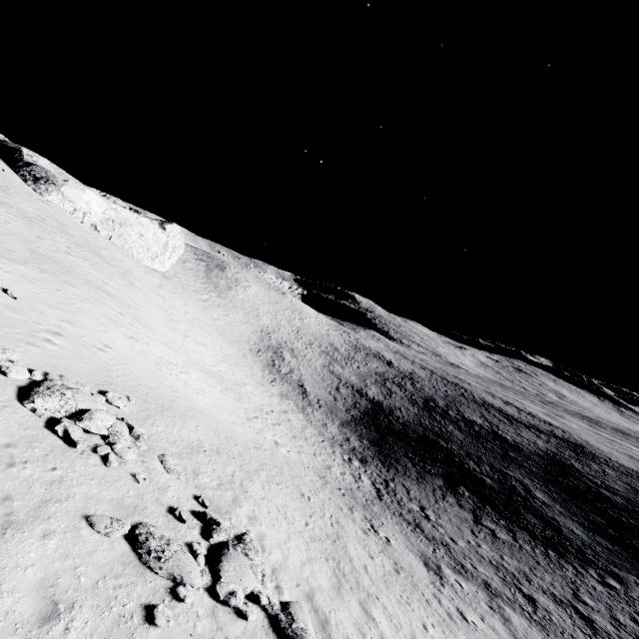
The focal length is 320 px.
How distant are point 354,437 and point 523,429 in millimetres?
44557

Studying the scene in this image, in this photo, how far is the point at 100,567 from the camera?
23.3 ft

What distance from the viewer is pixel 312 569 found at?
12.8 metres

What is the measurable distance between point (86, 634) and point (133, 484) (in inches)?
201

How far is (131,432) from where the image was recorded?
12891 millimetres

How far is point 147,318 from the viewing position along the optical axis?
2808 cm

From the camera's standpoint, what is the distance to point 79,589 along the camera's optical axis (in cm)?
637

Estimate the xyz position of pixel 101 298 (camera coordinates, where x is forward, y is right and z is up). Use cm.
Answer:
(2284, -1560, 153)

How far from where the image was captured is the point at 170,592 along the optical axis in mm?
7672

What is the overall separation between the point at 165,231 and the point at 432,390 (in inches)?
2535

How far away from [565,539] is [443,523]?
14.4m

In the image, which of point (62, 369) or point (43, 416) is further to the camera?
point (62, 369)

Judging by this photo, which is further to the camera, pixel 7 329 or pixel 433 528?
pixel 433 528

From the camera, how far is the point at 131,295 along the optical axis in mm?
29969

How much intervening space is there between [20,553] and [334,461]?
3018cm

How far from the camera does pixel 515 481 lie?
42.2 metres

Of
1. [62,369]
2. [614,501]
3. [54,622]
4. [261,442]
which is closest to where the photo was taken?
[54,622]

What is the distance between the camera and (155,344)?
24125 millimetres

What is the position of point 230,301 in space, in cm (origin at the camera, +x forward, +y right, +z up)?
(6353, -1777, 367)

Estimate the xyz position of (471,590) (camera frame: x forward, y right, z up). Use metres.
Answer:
(19.11, 9.11, -16.21)

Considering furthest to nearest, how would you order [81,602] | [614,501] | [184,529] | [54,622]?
[614,501], [184,529], [81,602], [54,622]

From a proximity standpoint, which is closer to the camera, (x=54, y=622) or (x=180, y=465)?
(x=54, y=622)

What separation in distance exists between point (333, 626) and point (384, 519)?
53.1ft
